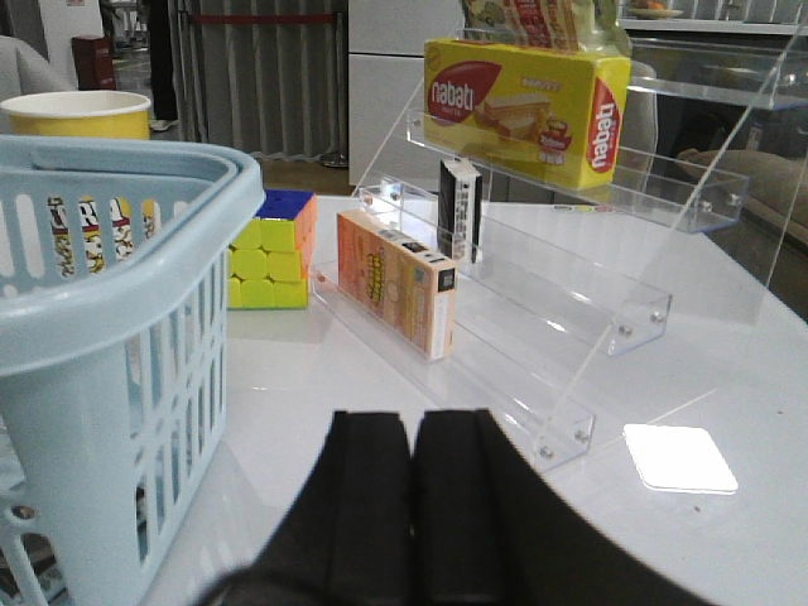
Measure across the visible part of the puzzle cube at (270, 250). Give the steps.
Actual span ≈ 11.6 cm
Edge pixels: (266, 308), (276, 189)
Apparent span = √((276 - 266)² + (308 - 189)²) = 119 px
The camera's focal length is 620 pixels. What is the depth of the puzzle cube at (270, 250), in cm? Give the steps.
Distance from the camera = focal length · actual span / apparent span = 620 · 11.6 / 119 = 60.4 cm
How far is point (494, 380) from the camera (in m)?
0.49
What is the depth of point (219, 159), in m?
0.35
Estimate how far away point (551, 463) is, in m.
0.40
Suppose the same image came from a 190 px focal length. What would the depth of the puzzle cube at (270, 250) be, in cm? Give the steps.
Distance from the camera = focal length · actual span / apparent span = 190 · 11.6 / 119 = 18.5 cm
